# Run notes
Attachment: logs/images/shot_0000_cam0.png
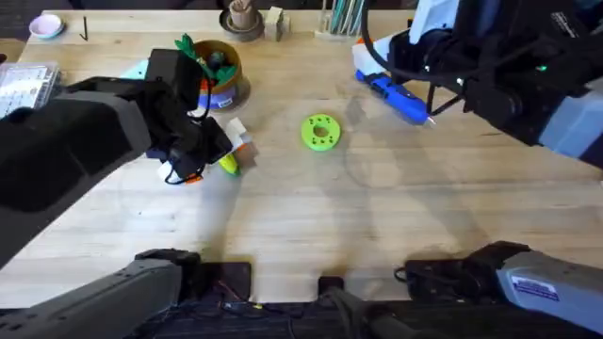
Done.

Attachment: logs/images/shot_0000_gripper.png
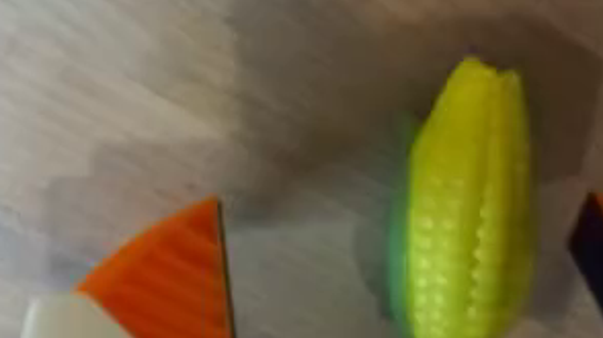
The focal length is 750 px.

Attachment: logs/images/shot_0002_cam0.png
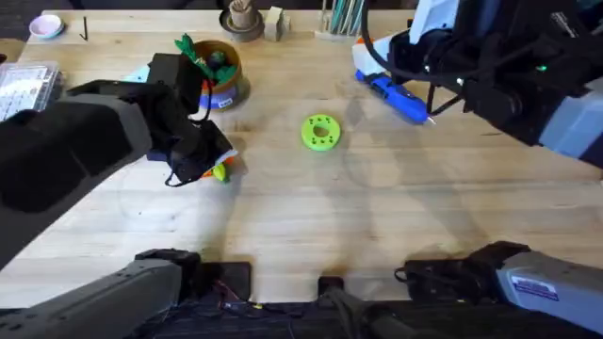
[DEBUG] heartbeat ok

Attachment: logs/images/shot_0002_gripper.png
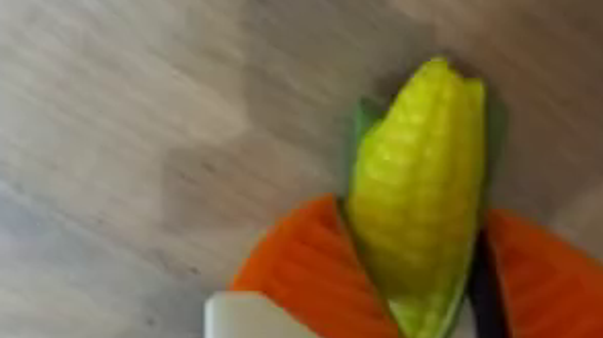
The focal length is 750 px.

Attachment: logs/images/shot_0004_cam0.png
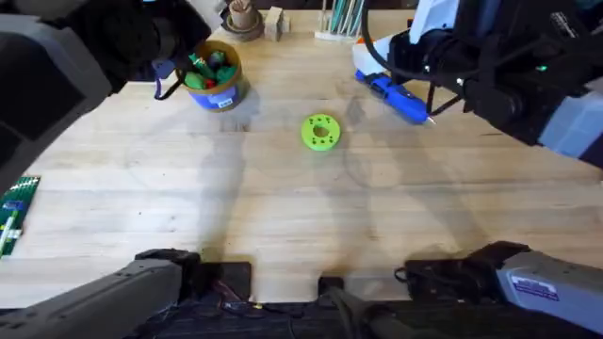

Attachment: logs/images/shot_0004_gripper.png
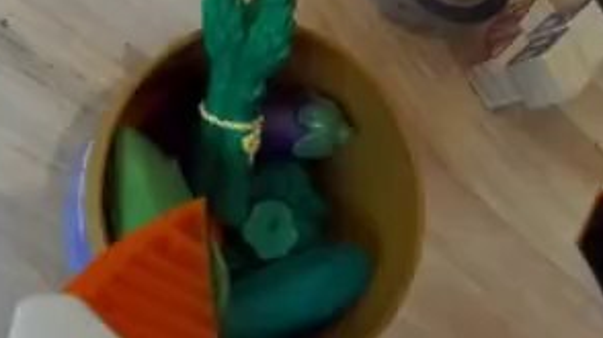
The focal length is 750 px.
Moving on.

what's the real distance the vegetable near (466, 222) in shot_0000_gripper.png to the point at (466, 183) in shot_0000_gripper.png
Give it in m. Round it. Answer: 0.01 m.
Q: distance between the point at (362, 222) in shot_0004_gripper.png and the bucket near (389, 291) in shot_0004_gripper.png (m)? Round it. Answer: 0.04 m.
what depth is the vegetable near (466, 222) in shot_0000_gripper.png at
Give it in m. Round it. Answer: 0.19 m.
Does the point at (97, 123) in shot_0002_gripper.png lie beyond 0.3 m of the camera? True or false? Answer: False.
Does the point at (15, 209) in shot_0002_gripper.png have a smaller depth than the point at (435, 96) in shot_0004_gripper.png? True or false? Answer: True.
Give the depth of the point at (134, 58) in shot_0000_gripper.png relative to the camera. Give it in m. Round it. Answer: 0.19 m.
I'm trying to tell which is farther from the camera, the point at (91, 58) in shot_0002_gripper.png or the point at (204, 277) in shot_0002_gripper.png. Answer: The point at (204, 277) in shot_0002_gripper.png.
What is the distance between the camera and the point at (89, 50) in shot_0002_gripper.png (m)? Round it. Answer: 0.18 m.
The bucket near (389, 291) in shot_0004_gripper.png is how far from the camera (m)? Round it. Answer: 0.31 m.
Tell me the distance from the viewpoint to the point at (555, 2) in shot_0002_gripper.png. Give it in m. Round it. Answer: 0.20 m.
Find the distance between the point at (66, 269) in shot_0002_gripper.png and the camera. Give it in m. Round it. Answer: 0.20 m.
